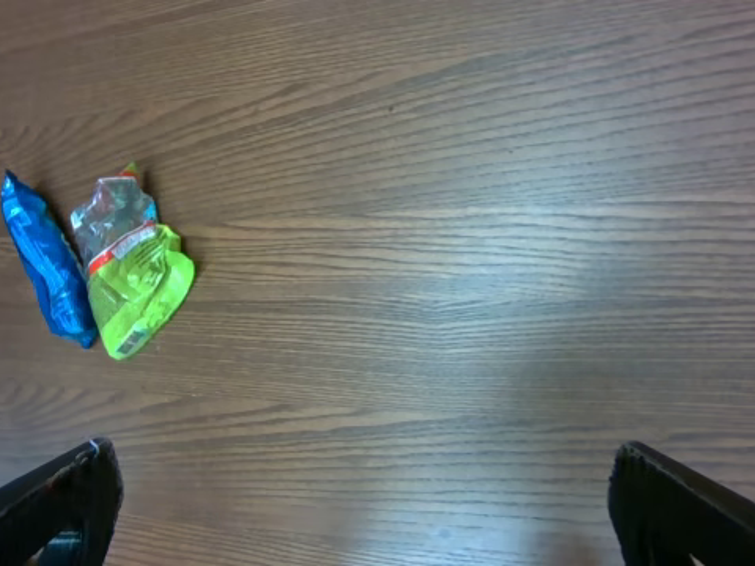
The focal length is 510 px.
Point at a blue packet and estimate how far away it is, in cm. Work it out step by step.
Location: (54, 269)
Opposite edges: (14, 175), (84, 346)
Size in the image = √((84 − 14)² + (346 − 175)²) = 185 px
Real size ≈ 18.5 cm
Depth = focal length × real size ÷ size in the image = 510 × 18.5 ÷ 185 = 51.0 cm
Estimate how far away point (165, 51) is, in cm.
50.2
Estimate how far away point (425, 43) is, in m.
0.42
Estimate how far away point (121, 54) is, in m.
0.52
